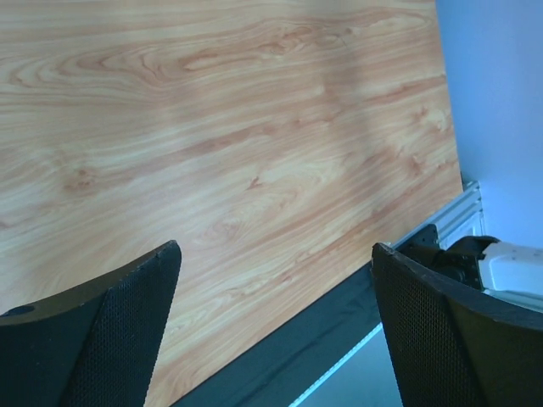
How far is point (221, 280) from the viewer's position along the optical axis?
411 millimetres

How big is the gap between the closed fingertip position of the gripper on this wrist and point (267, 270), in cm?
30.9

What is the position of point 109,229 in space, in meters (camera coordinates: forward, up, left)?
(0.336, -0.024, 0.171)

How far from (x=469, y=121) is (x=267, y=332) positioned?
63.4 centimetres

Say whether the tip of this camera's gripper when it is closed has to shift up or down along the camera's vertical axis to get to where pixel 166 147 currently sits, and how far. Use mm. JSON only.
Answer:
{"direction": "up", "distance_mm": 84}

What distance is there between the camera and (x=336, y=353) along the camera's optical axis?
52.8 cm

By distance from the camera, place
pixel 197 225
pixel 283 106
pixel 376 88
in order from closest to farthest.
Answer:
pixel 197 225, pixel 283 106, pixel 376 88

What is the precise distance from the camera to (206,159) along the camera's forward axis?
0.392m

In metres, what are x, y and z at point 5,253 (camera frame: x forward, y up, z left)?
(0.289, -0.043, 0.241)

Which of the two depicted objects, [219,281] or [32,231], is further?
[219,281]

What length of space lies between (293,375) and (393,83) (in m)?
0.508

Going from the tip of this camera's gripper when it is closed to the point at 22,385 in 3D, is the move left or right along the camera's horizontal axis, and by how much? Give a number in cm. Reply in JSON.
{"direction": "left", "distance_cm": 4.6}

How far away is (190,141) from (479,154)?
0.670 meters

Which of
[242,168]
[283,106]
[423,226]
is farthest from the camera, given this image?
[423,226]

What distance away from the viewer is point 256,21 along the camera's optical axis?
42.0cm

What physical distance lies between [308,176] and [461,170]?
0.505 metres

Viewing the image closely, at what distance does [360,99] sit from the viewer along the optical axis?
536 millimetres

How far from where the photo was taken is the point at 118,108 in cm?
33.4

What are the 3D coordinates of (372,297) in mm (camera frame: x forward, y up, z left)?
(572, -158, -164)

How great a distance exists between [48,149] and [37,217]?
0.063m

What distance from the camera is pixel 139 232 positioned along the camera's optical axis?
0.353 m

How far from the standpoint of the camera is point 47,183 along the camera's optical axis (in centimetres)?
30.4

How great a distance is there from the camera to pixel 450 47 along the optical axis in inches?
27.48

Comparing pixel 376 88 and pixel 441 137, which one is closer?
pixel 376 88

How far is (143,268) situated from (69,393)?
4.3 cm

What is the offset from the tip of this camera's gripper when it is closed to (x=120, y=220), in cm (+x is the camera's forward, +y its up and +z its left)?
(19.2, 0.6, 16.2)

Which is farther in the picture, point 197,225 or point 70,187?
point 197,225
